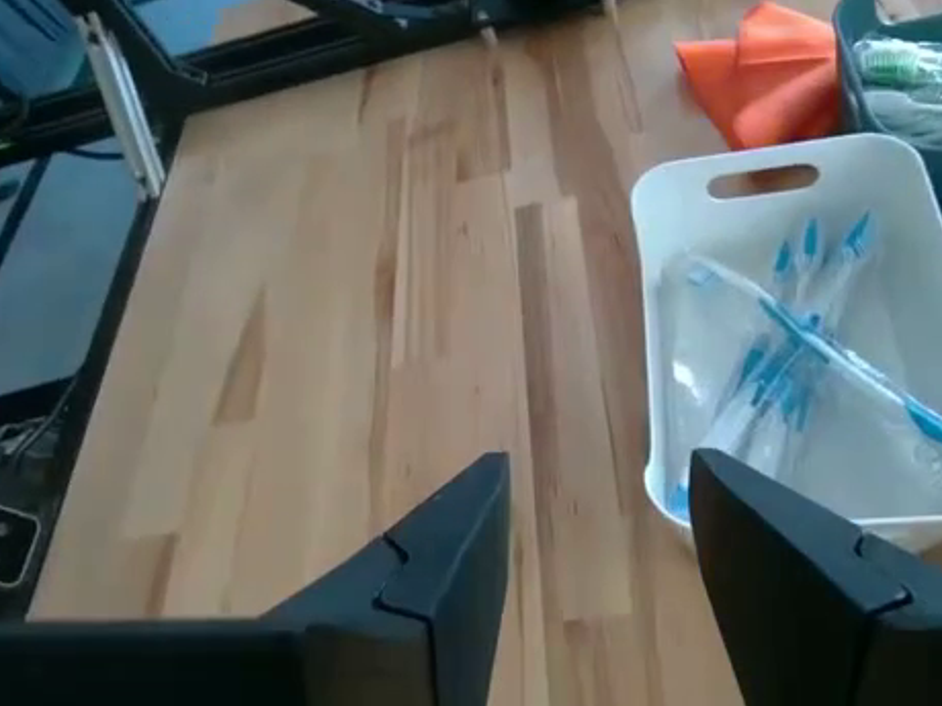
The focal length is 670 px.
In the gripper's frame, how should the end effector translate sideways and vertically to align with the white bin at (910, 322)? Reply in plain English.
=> The in-plane displacement from the gripper axis to the white bin at (910, 322) amounts to 6.4 inches to the right and 1.5 inches down.
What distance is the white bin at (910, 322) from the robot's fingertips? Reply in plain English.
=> Measured from the fingertips, the white bin at (910, 322) is 10.5 inches away.
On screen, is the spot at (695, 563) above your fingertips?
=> No.
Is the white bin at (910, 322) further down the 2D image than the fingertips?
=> No.
